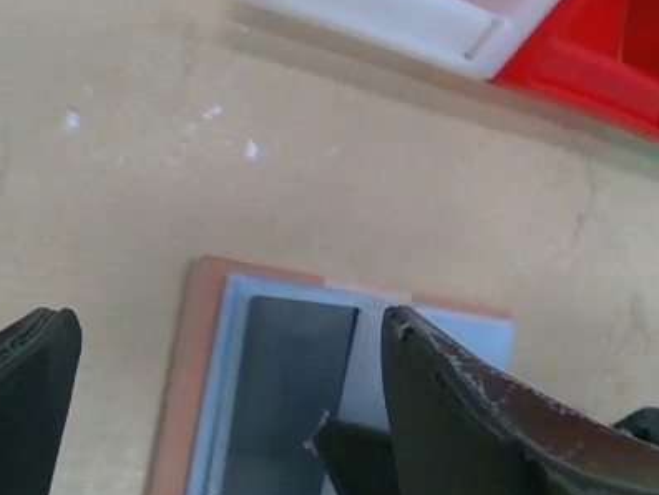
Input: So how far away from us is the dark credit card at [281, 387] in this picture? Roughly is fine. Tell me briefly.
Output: Roughly 282 millimeters.
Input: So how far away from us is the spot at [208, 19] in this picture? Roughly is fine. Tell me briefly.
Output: Roughly 269 millimeters.
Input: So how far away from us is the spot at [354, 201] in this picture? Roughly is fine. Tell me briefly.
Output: Roughly 308 millimeters.
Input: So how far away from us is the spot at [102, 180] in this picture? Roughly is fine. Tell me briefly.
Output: Roughly 251 millimeters.
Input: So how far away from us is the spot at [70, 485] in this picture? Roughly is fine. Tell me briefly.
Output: Roughly 251 millimeters.
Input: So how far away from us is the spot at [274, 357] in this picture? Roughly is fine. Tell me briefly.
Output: Roughly 279 millimeters.
